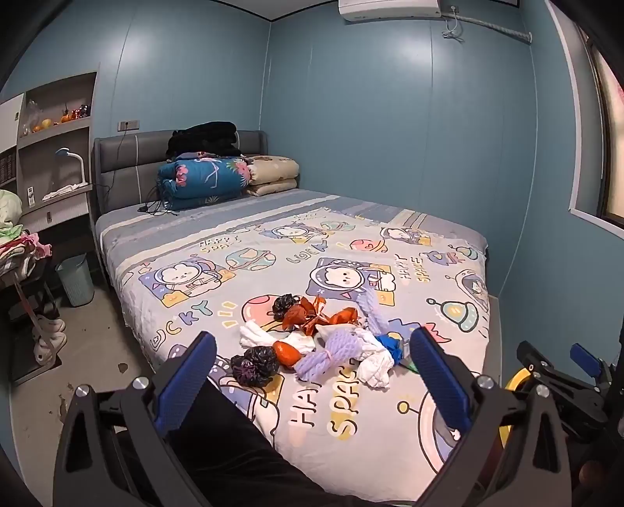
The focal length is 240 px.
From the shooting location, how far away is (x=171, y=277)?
2.179ft

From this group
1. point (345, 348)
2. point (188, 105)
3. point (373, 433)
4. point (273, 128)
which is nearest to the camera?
point (373, 433)

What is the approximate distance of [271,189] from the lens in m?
1.983

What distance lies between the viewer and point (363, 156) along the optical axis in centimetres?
184.6

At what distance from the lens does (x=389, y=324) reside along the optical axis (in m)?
0.543

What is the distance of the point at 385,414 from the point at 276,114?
8.885 feet

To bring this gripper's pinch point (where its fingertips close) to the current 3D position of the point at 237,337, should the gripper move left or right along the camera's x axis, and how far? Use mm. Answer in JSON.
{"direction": "left", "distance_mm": 155}

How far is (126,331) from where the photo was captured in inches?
38.08

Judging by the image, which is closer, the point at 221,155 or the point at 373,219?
the point at 373,219

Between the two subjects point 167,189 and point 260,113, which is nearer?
point 167,189

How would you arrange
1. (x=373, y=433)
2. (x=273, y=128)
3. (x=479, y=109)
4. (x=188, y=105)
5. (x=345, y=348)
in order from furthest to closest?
(x=273, y=128) → (x=188, y=105) → (x=479, y=109) → (x=345, y=348) → (x=373, y=433)

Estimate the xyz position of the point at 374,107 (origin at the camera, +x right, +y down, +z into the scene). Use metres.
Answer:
(0.515, -1.302, 1.621)

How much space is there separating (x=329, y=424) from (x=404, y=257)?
72.4cm

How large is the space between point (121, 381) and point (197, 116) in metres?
2.204

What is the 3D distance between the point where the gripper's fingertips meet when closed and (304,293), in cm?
52.3

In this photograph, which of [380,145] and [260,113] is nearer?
[380,145]

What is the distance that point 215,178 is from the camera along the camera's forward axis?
1.460m

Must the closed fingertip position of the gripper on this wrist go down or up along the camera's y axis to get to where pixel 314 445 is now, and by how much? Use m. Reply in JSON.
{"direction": "down", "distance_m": 0.223}

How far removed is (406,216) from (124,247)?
1677 mm

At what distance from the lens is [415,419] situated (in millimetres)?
305

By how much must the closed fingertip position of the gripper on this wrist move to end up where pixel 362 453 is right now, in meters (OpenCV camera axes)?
(0.071, 0.233, 0.127)

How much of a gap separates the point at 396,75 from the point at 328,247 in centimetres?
164.6

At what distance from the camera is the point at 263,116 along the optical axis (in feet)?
7.629

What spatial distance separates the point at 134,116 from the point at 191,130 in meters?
0.637

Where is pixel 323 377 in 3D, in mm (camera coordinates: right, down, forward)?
(19, 197, 389)

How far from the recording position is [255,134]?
2314mm

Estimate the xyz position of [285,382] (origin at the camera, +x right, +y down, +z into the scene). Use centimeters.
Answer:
(-4.5, 20.0, 37.2)
